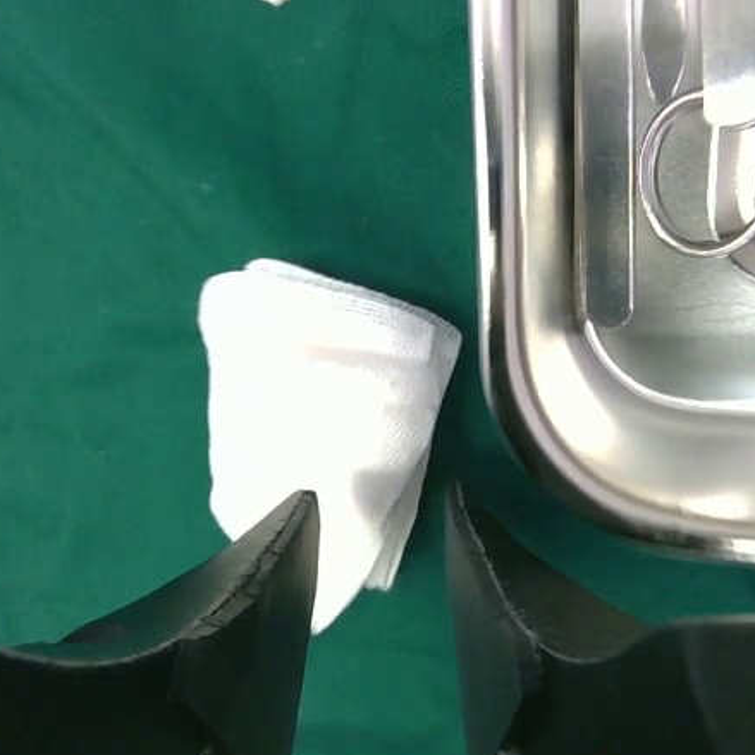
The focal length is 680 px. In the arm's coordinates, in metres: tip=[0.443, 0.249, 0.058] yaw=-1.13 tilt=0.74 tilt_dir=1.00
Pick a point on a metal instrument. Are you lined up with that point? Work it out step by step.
Metal instrument: pixel (747, 74)
Spot straight below the gripper: (400, 486)
Gap right in the image: about 0.064 m
Gap up in the image: about 0.082 m
Image right, in the arm's axes = (cos(yaw), sin(yaw)) = (cos(-1.13), sin(-1.13)) = (0.427, -0.904)
Image up, in the arm's axes = (-sin(yaw), cos(yaw)) = (0.904, 0.427)
Move = gap right * image right + gap up * image up = 0.064 * (0.427, -0.904) + 0.082 * (0.904, 0.427) = (0.101, -0.023) m
New position = tip + move = (0.443, 0.249) + (0.101, -0.023) = (0.544, 0.226) m
Length of the move = sqrt(0.101^2 + (-0.023)^2) = 0.104 m
Lined up (within 0.02 m)? 0.104 >= 0.02, so no
